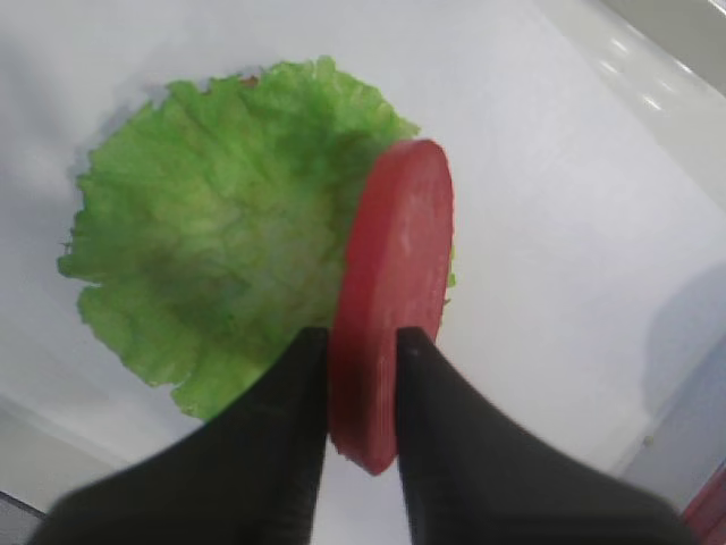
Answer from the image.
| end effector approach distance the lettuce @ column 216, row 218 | 59mm |
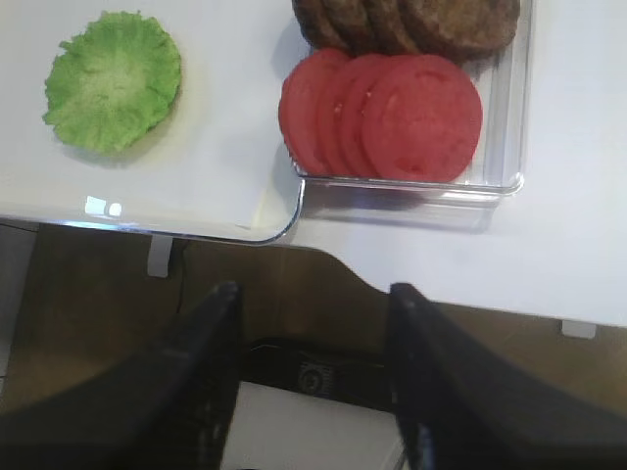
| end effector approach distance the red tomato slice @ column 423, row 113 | 188mm |
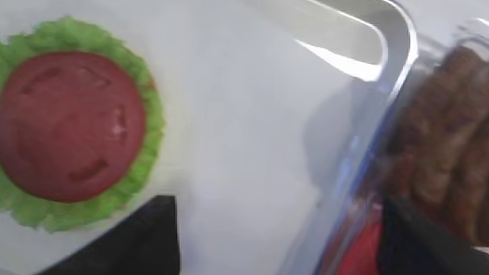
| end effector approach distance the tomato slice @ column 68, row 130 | 123mm |
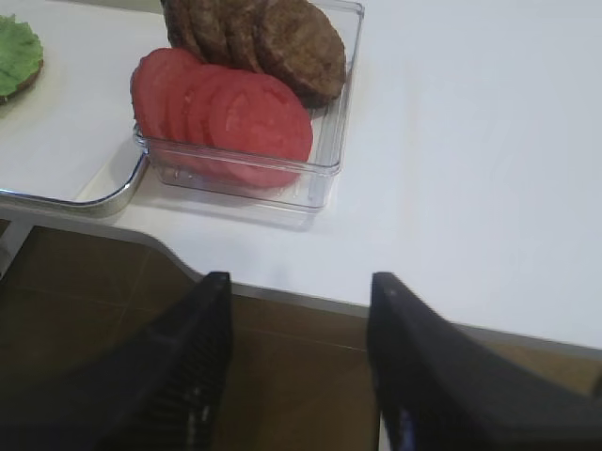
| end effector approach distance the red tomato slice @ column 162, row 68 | 209mm |
